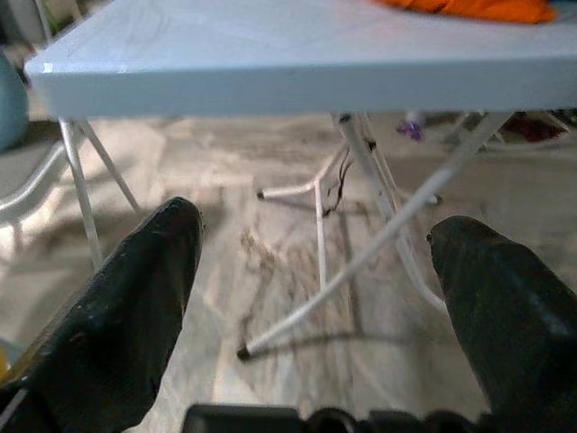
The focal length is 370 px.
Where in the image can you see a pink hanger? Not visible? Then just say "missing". missing
